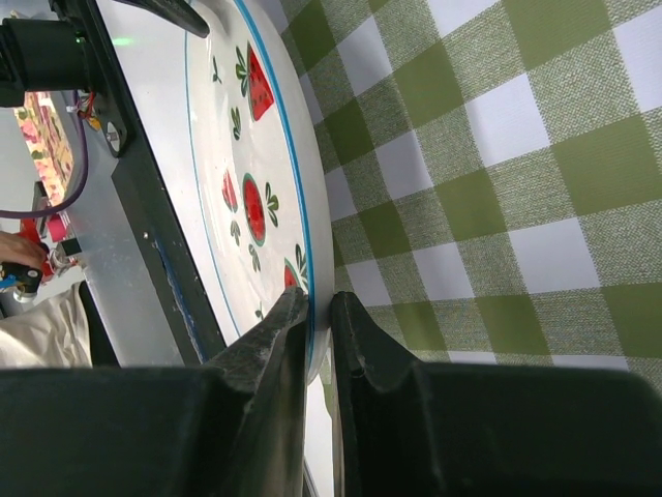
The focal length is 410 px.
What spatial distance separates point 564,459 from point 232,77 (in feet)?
0.704

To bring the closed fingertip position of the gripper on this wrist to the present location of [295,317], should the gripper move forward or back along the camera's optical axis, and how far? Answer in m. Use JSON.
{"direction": "back", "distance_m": 0.041}

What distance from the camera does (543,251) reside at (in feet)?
0.469

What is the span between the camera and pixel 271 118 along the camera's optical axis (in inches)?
7.13

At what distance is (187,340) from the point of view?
453mm

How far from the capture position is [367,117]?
18.3 centimetres

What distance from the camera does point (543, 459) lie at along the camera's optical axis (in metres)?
0.029

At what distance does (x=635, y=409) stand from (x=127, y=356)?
83.7 cm

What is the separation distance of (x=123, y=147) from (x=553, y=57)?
0.403m

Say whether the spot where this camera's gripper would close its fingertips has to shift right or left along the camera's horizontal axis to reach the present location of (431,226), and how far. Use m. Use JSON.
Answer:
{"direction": "right", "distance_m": 0.047}

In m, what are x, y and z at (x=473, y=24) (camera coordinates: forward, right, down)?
(0.137, 0.049, -0.075)

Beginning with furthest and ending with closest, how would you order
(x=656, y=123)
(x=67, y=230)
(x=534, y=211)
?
(x=67, y=230)
(x=534, y=211)
(x=656, y=123)

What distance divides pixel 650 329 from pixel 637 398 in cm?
12.3

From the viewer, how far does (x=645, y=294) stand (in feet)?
0.408

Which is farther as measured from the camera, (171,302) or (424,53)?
(171,302)

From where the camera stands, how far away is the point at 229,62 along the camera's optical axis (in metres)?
0.203

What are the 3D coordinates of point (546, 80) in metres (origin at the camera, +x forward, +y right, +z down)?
(0.126, 0.068, -0.052)

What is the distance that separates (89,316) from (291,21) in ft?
3.651

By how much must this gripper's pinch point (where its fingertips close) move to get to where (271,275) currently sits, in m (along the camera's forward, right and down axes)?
(0.084, -0.030, -0.001)

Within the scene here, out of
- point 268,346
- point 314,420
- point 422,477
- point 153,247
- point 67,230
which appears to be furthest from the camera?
point 67,230

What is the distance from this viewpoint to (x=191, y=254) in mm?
381

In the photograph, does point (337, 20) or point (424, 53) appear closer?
point (424, 53)

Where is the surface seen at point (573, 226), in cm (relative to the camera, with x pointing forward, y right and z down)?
(13.3, 8.1, -0.6)

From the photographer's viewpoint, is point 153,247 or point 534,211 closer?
point 534,211

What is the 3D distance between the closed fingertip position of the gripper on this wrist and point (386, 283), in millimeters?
65

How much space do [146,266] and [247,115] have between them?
1.121ft

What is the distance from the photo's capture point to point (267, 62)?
0.417 feet
